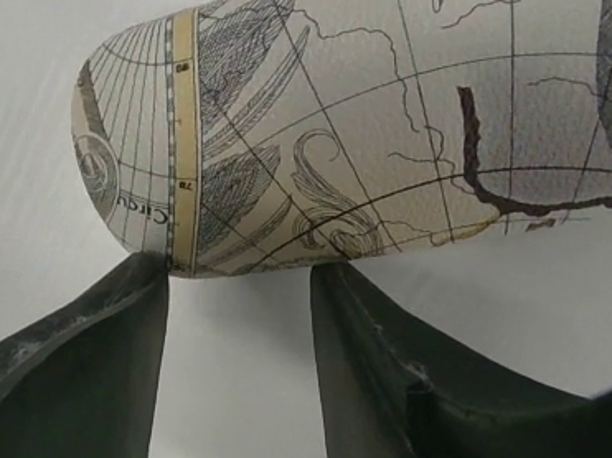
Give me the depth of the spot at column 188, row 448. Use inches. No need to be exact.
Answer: 7 in.
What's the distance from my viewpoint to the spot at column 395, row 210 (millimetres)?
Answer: 124 mm.
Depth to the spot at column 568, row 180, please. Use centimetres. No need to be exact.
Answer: 12 cm.
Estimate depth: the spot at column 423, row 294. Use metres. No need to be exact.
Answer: 0.17 m.
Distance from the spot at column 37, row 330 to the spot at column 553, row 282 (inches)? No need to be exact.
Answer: 5 in.
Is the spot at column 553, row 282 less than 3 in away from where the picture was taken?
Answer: Nope.
